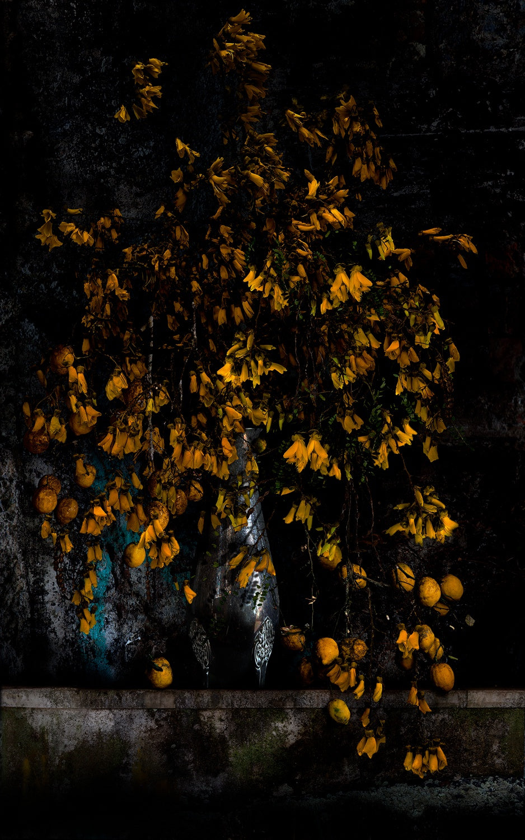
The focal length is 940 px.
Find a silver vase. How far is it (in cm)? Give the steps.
Pixel: (231, 605)
Endpoints: (228, 685), (246, 431)
Size in pixels = √((246 - 228)² + (685 - 431)²) = 255 px
Physical size ≈ 42.0 cm
Distance = focal length · physical size / size in pixels = 940 · 42.0 / 255 = 154.8 cm
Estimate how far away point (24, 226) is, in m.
1.763
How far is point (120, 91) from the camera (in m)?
1.777
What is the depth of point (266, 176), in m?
1.375
